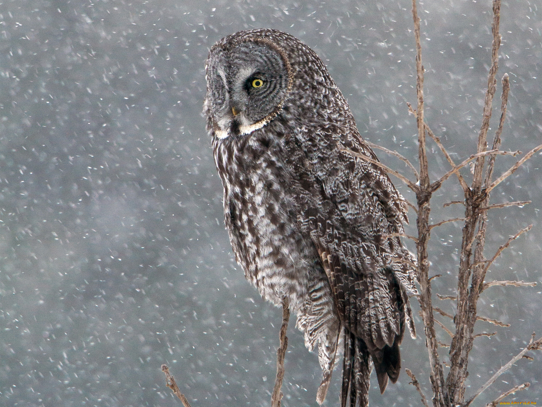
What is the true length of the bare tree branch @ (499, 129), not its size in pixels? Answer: Roughly 16.0 cm.
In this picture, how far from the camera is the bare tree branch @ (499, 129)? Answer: Roughly 114.7 cm.
